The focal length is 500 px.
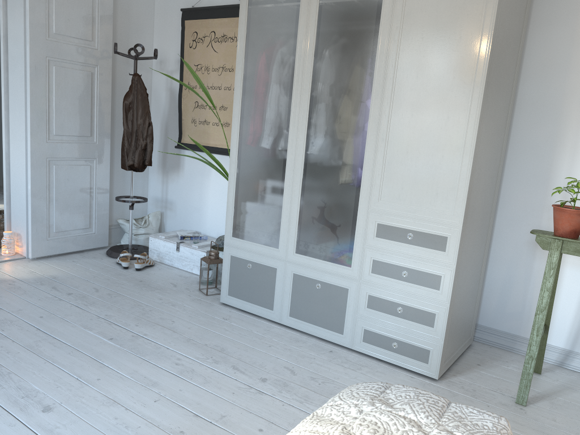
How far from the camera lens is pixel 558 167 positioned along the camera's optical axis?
2.71 meters

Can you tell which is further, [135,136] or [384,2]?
[135,136]

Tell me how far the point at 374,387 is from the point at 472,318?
74.5 inches

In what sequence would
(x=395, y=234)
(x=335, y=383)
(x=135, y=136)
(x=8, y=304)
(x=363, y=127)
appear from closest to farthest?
(x=335, y=383) < (x=395, y=234) < (x=8, y=304) < (x=135, y=136) < (x=363, y=127)

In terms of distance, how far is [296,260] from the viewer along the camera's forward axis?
2.85 metres

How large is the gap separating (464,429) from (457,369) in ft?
5.67

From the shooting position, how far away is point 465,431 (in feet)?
3.24

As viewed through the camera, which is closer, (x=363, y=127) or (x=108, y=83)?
(x=108, y=83)

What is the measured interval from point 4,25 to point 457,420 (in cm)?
401

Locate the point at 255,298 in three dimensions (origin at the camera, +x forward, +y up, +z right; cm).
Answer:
(306, -44, -21)

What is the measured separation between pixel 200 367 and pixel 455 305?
1275mm

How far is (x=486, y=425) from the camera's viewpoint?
102 cm

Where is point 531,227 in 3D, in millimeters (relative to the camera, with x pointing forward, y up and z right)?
(2819, -7, 1353)

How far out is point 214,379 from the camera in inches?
89.9

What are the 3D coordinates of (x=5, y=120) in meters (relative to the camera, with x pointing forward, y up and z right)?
(3.76, 0.80, -2.13)

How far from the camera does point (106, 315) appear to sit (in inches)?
114

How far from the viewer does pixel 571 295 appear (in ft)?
8.99

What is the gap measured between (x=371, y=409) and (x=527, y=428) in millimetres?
1427

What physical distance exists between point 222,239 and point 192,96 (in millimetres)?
1299

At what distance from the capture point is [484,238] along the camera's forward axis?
2735 millimetres

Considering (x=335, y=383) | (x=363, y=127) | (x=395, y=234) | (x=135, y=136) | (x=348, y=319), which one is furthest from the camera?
(x=363, y=127)

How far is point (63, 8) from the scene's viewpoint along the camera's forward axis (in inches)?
142
